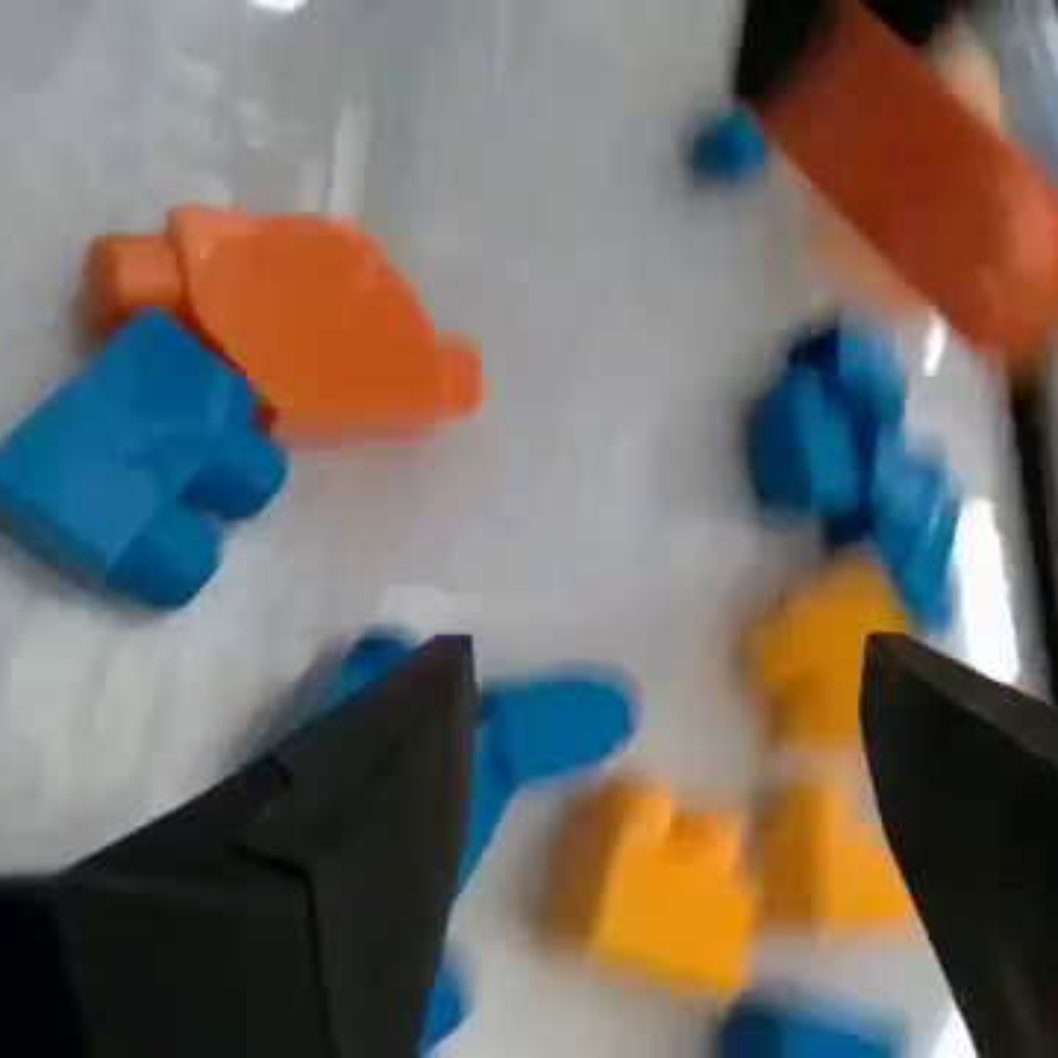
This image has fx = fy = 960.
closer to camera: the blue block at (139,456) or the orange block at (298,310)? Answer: the blue block
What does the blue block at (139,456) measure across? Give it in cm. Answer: 6.9cm
